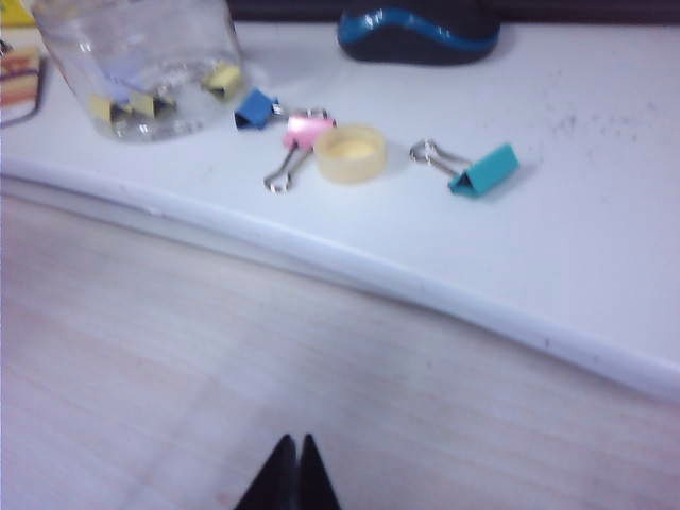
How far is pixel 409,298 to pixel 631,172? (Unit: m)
roughly 0.106 meters
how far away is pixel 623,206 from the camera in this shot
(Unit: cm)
roughly 18.6 centimeters
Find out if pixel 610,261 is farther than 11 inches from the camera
no
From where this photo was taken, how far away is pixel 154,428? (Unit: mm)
roughly 211 millimeters
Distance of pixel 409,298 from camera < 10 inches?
yes
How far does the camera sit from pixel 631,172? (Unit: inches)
roughly 7.8 inches
